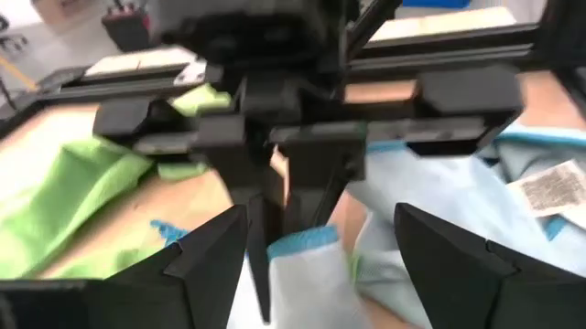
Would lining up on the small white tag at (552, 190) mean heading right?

yes

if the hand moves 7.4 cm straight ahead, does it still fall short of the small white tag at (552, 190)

no

